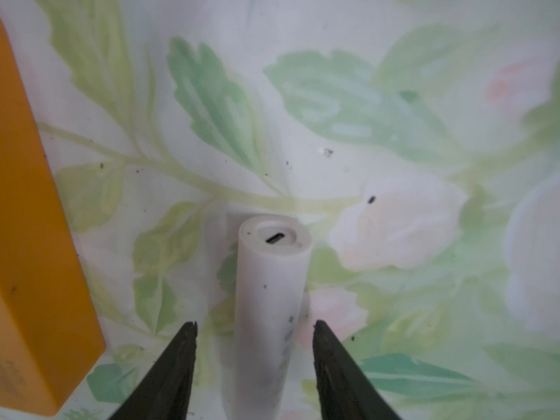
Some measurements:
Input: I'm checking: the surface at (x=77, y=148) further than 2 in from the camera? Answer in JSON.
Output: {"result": true}
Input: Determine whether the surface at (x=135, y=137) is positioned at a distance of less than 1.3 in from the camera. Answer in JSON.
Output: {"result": false}
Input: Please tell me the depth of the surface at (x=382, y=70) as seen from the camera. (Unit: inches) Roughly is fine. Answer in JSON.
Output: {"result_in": 3}
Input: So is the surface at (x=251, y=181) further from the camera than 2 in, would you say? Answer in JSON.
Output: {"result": true}
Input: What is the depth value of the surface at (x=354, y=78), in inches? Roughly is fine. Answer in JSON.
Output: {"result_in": 3}
